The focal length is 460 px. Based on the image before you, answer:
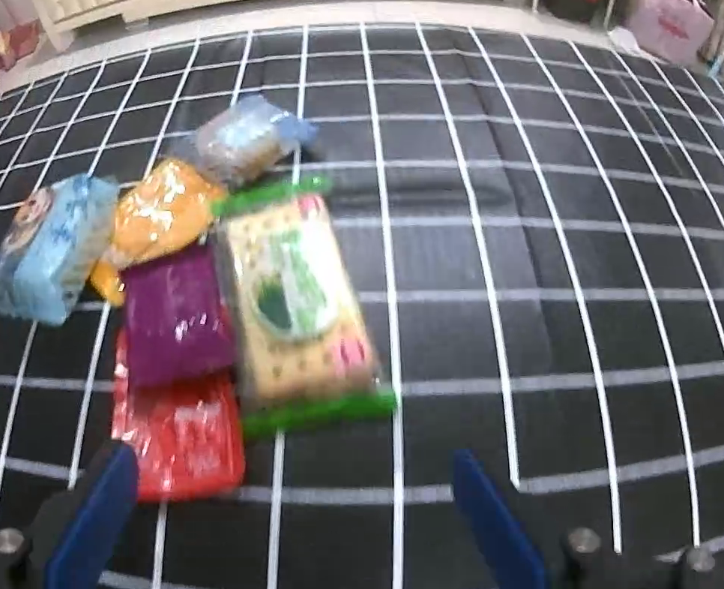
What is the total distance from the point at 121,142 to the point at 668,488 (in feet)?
1.357

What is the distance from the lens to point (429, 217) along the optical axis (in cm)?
25.4

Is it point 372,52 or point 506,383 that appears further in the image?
point 372,52

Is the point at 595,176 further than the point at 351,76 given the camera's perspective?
No

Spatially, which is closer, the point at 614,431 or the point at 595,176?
the point at 614,431

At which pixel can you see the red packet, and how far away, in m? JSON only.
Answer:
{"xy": [180, 436], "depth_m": 0.184}

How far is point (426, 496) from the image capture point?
0.178m

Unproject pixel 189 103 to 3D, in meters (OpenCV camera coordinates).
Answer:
(-0.131, -0.153, 0.321)

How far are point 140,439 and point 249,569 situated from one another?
0.077m

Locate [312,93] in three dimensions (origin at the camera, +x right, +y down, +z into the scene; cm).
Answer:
(-3.3, -15.1, 31.9)

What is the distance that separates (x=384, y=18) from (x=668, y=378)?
1.368 m

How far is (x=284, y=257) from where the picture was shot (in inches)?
8.72

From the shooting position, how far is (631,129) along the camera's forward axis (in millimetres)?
306

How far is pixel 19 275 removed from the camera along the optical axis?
19.2 cm

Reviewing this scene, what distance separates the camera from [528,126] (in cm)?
30.0

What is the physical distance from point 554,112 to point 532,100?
0.020 m

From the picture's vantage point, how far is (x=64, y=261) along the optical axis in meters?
0.194

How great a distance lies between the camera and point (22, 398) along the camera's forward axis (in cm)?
19.6
